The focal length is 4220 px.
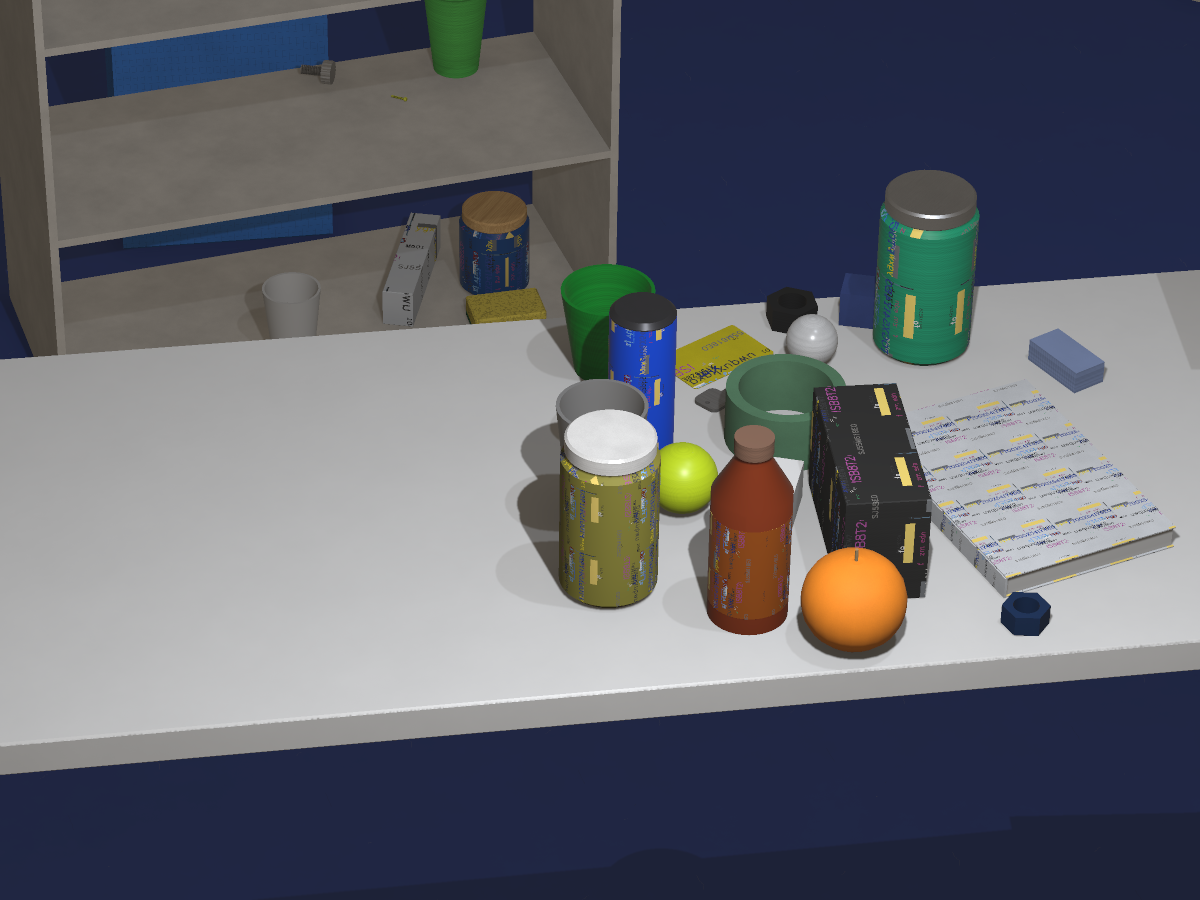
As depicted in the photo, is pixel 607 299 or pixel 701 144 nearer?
pixel 607 299

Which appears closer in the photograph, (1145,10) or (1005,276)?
(1005,276)

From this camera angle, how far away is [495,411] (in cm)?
340.7

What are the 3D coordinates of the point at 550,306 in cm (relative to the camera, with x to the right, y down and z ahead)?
(-6.1, -17.6, 516.9)

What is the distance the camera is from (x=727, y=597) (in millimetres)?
3157

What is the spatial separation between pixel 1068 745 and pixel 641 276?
4.111 feet

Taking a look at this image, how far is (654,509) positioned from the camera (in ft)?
10.371

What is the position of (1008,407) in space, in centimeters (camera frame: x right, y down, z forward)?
(32.8, -3.4, 338.8)

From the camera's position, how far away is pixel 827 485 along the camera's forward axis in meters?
3.236

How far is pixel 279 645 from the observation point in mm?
3154

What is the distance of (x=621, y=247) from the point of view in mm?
5298

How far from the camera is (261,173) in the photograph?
4935 mm

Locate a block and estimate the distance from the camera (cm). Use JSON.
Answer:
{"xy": [1066, 360], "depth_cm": 344.4}

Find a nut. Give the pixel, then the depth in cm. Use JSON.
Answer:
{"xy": [1025, 613], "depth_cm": 317.1}

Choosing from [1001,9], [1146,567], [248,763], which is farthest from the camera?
[1001,9]

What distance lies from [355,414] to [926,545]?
50.4 cm

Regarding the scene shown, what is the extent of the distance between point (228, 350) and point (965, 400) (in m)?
0.606

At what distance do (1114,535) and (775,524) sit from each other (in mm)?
297

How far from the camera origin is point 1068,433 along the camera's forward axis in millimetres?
3360
